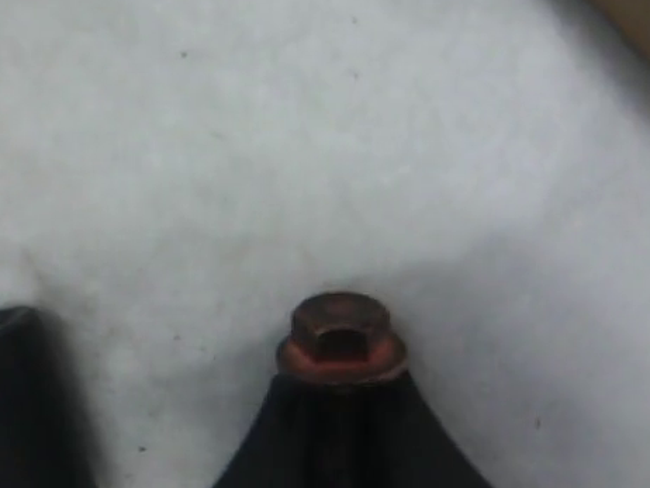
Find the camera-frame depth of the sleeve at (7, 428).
Depth: 4.0 inches.
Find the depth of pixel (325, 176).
Depth: 4.0 inches.
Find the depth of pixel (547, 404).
Depth: 4.5 inches.
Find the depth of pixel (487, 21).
Depth: 3.8 inches.
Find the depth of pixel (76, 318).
Depth: 4.2 inches.
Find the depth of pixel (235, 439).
Depth: 4.6 inches.
